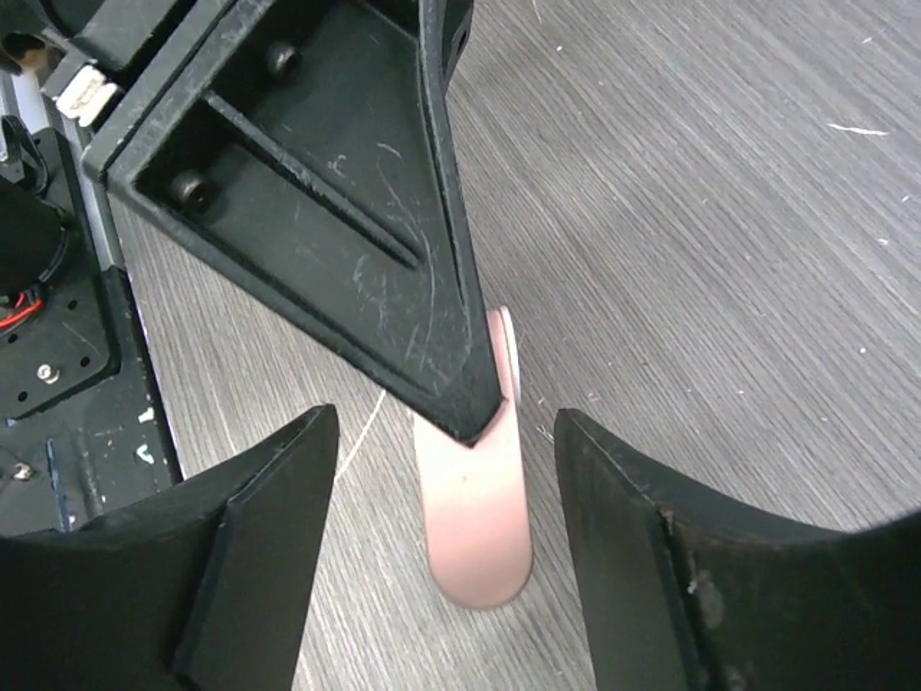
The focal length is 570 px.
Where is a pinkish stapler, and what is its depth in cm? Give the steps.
Location: (475, 533)
Opposite edges: (417, 464), (522, 456)
Size in the image = sqrt((522 - 417)**2 + (464 - 456)**2) = 105 px
True size ~ 2.2 cm
Distance = focal length * true size / size in the image = 570 * 2.2 / 105 = 11.9 cm
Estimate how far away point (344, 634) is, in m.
0.241
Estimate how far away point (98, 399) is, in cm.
30.6
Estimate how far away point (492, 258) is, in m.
0.287
